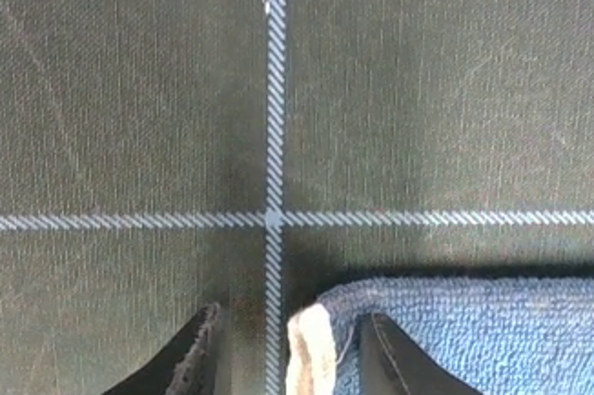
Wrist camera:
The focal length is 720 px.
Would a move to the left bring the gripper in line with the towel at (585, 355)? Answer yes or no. no
